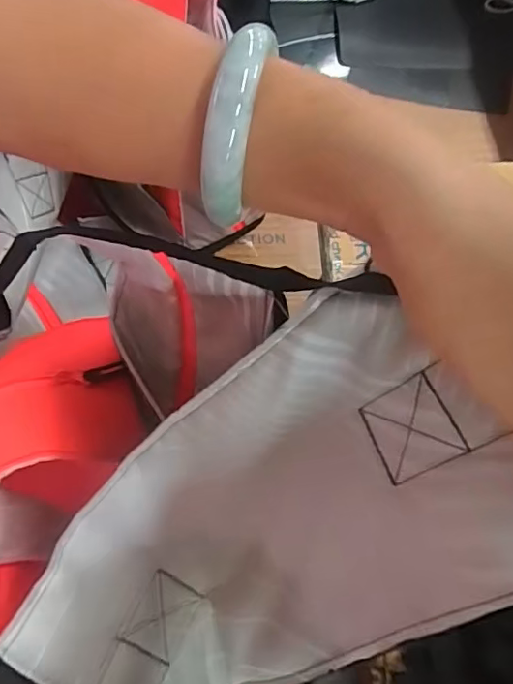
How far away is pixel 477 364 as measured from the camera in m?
0.17

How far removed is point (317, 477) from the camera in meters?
0.25

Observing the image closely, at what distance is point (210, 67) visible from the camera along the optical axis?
184mm

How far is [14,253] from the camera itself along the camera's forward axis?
31.3 centimetres

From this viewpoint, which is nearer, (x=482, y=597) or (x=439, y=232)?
(x=439, y=232)

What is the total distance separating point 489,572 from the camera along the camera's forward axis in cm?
19.2

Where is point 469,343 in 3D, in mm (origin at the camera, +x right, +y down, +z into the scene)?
(62, -1, 172)

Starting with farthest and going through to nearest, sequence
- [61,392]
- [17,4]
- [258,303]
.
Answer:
[61,392]
[258,303]
[17,4]

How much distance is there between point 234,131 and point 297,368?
10.2 cm

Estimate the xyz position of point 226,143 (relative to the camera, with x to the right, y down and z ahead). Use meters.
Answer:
(-0.010, -0.067, 0.180)

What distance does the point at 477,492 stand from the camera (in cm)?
20.3

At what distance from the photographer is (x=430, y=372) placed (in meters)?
0.22

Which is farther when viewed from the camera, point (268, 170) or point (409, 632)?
point (409, 632)

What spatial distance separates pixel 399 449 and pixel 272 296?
0.267 feet

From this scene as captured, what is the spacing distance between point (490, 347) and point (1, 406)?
0.28 meters

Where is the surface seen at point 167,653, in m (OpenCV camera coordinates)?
(-0.046, 0.154, 0.293)

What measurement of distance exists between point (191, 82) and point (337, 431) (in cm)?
15.5

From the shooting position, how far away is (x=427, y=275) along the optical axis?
0.17m

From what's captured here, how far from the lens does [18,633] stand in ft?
0.81

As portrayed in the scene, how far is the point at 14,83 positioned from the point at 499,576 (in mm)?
242

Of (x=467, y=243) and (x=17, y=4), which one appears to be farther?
(x=17, y=4)

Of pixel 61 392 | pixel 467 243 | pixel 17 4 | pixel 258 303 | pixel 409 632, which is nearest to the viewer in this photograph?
pixel 467 243

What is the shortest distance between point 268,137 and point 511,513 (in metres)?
0.15
